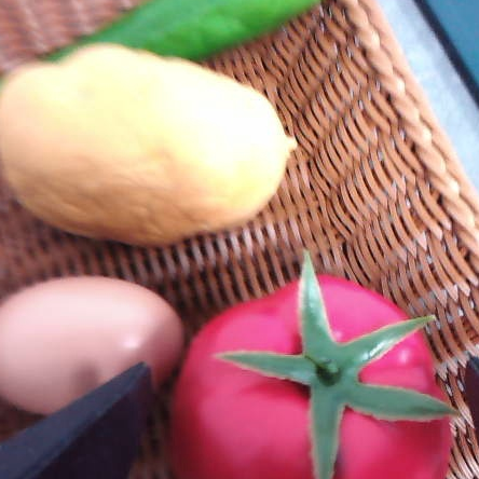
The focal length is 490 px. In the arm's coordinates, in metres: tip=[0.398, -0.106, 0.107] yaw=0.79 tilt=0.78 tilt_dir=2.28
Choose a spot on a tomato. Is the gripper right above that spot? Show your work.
Tomato: pixel (311, 426)
Spot straight below the gripper: (314, 373)
Error right in the image ≈ -0.001 m
Error up in the image ≈ -0.013 m
Image right, in the arm's axes = (cos(yaw), sin(yaw)) = (cos(0.79), sin(0.79)) = (0.704, 0.710)
Image up, in the arm's axes = (-sin(yaw), cos(yaw)) = (-0.710, 0.704)
Move = error right × image right + error up × image up = -0.001 × (0.704, 0.710) + (-0.013) × (-0.710, 0.704) = (0.009, -0.010) m
Goal = tip + move = (0.398, -0.106) + (0.009, -0.010) = (0.407, -0.116) m
Length of the move = √(0.009² + (-0.010)²) = 0.013 m
Lined up (within 0.02 m)? 0.013 < 0.02, so yes
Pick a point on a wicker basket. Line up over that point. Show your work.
Wicker basket: pixel (421, 203)
Spot straight below the gripper: (314, 373)
Error right in the image ≈ 0.040 m
Error up in the image ≈ 0.063 m
Image right, in the arm's axes = (cos(yaw), sin(yaw)) = (cos(0.79), sin(0.79)) = (0.704, 0.710)
Image up, in the arm's axes = (-sin(yaw), cos(yaw)) = (-0.710, 0.704)
Move = error right × image right + error up × image up = 0.040 × (0.704, 0.710) + 0.063 × (-0.710, 0.704) = (-0.017, 0.073) m
Goal = tip + move = (0.398, -0.106) + (-0.017, 0.073) = (0.381, -0.033) m
Length of the move = √((-0.017)² + 0.073²) = 0.075 m
Lined up before the move (within 0.02 m)? 0.075 ≥ 0.02, so no
